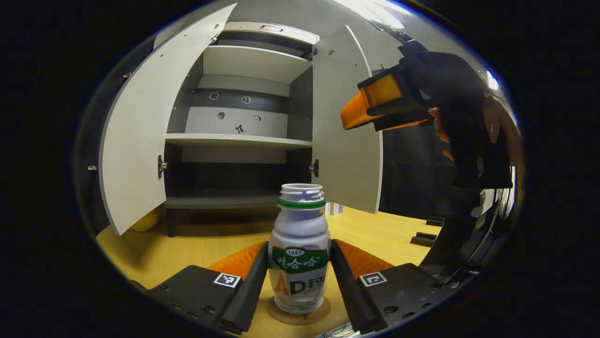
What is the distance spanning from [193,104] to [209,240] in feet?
2.139

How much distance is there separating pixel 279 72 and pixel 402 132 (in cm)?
103.8

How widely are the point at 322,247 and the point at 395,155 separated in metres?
1.174

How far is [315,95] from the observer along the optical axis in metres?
0.491

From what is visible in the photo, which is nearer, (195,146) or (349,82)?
(349,82)

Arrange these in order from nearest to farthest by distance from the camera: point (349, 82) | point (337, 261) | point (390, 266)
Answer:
point (390, 266)
point (337, 261)
point (349, 82)

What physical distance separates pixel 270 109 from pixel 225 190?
49.1cm

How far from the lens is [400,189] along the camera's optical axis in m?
1.017

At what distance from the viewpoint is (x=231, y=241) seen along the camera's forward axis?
0.395 metres

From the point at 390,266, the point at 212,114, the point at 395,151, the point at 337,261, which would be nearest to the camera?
the point at 390,266

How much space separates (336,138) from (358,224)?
40.0 cm

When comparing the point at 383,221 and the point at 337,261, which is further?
the point at 383,221

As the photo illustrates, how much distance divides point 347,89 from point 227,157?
552 mm

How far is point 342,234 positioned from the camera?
467 mm

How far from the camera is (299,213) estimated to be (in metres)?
0.106

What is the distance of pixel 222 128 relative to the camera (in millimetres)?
598

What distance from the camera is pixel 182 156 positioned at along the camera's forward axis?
0.515m

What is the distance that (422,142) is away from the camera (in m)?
0.853

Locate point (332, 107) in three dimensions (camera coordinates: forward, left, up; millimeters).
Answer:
(414, -102, 221)

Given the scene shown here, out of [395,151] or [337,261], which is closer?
[337,261]

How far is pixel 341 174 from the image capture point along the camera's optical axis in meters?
0.387

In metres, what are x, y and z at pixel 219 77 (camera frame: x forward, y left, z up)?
(0.548, 0.407, 0.542)

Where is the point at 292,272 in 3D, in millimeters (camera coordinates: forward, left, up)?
(96, 5, -94)
